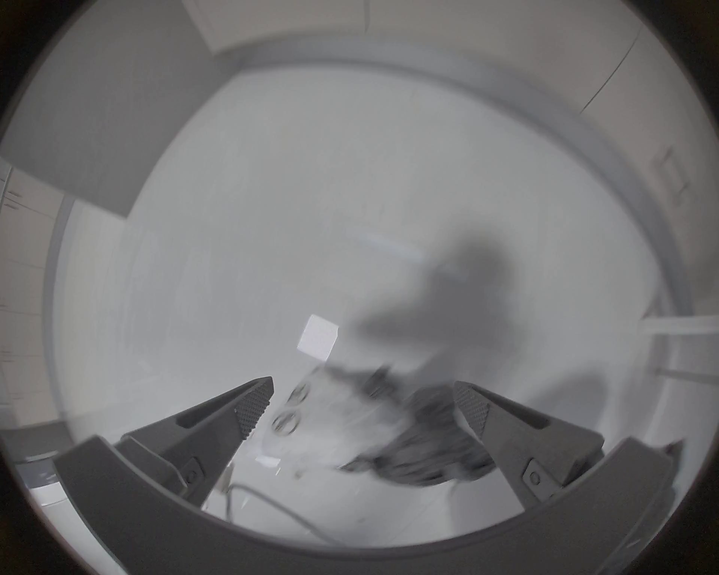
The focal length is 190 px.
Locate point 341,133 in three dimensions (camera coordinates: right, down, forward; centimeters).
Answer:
(-2.5, -22.2, 23.4)

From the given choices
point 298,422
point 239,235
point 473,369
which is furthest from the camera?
point 239,235

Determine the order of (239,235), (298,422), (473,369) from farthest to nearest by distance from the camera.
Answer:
(239,235)
(473,369)
(298,422)

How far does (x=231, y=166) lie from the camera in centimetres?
23.8

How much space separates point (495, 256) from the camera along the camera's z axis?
20.1cm

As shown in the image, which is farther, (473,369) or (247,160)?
(247,160)

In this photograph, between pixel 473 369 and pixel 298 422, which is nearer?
pixel 298 422

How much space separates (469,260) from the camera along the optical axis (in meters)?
0.202

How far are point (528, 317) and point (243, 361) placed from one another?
0.348 m

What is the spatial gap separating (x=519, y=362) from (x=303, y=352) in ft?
0.836

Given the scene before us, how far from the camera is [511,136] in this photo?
0.227 m

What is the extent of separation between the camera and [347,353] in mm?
195

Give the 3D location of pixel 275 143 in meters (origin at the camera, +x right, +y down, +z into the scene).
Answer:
(-0.126, -0.218, 0.238)

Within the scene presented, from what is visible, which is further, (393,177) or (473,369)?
(393,177)

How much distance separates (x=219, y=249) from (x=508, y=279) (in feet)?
1.198

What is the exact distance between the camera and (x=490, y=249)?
0.662 ft

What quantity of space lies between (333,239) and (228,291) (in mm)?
145

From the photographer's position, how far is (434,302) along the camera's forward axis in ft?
0.649

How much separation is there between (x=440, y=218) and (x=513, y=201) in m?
0.123

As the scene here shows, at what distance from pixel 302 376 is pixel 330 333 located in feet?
0.190

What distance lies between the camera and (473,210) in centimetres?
20.9

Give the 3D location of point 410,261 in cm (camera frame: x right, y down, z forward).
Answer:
(5.6, -2.8, 20.5)

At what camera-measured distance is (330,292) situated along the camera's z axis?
20.5 cm
